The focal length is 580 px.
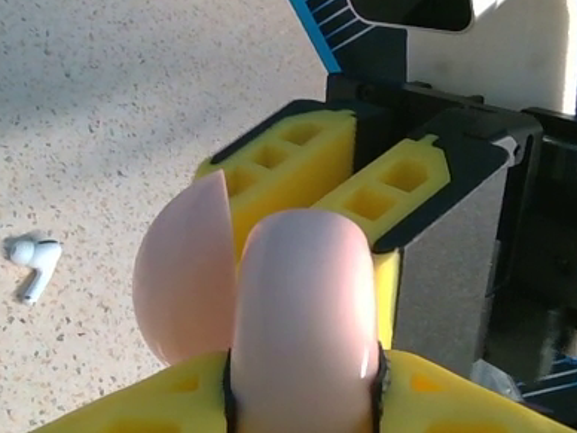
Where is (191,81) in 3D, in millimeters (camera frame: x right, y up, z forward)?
(-77, 107, 453)

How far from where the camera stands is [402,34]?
699 millimetres

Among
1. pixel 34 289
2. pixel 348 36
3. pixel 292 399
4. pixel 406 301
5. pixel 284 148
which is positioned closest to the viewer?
pixel 292 399

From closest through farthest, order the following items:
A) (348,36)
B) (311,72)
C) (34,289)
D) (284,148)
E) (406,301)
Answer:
1. (406,301)
2. (284,148)
3. (34,289)
4. (311,72)
5. (348,36)

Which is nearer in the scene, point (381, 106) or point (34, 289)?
point (381, 106)

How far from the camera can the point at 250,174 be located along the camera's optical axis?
13.9cm

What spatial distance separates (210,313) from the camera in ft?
0.375

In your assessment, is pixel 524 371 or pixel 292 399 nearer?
pixel 292 399

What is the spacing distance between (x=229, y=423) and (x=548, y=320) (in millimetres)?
98

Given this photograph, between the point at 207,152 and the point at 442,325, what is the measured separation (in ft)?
1.086

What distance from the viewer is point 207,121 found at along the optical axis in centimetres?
45.0

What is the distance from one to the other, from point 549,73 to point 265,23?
485 mm

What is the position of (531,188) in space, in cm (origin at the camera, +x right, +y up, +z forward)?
(6.1, 0.7, 14.4)

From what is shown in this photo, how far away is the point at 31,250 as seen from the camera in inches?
10.97

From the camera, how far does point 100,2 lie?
1.305 feet

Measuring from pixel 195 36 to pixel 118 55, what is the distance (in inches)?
4.06

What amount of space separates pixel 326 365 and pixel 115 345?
0.259 metres

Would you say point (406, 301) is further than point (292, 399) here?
Yes

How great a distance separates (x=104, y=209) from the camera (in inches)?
13.29

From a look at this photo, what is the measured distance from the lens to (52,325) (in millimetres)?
286

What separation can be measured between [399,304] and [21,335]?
21.9cm

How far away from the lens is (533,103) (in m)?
0.158

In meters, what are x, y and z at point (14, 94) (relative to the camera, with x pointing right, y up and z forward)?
(-0.151, 0.067, 0.314)
